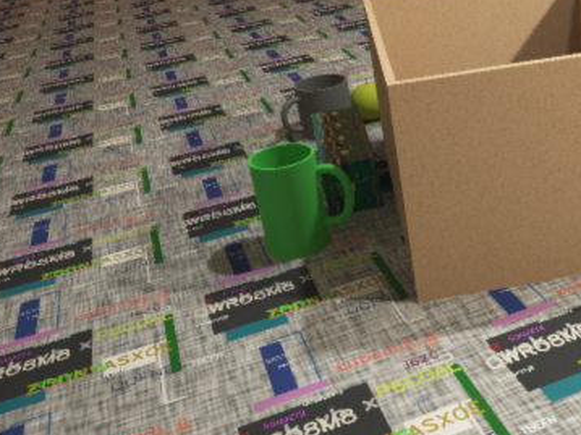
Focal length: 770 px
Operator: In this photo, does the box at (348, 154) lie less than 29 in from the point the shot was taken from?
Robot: no
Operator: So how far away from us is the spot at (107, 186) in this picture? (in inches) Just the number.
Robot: 45.9
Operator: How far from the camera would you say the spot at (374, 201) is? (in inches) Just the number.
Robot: 36.8
